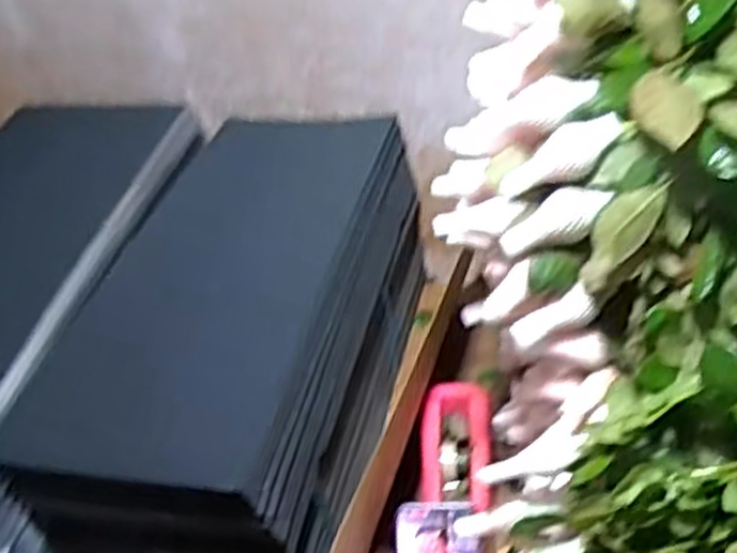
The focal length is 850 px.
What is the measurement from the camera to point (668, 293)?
1.945 feet

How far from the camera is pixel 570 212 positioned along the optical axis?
0.586 metres

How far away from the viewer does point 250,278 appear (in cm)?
93.1

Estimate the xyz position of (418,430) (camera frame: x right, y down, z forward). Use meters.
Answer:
(0.051, 0.157, 0.842)

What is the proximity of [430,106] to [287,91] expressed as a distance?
0.557ft

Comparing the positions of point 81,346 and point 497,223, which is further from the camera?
point 81,346

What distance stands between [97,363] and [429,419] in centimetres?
31.4

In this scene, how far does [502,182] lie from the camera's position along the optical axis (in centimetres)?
60.5

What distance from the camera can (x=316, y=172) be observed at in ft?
3.290

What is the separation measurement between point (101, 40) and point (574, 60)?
2.201 ft

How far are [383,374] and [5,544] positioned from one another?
1.389 ft

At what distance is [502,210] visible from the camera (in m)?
0.609

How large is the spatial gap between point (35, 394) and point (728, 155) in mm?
575

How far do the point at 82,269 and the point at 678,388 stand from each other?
55.4 cm

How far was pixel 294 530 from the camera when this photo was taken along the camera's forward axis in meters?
0.686

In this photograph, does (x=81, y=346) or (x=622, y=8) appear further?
(x=81, y=346)

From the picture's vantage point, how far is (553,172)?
594mm

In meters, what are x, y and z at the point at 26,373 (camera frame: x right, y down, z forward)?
(-0.286, 0.086, 0.738)

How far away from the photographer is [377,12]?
3.145ft

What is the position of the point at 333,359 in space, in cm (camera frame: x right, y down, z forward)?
(-3.2, 8.0, 79.7)
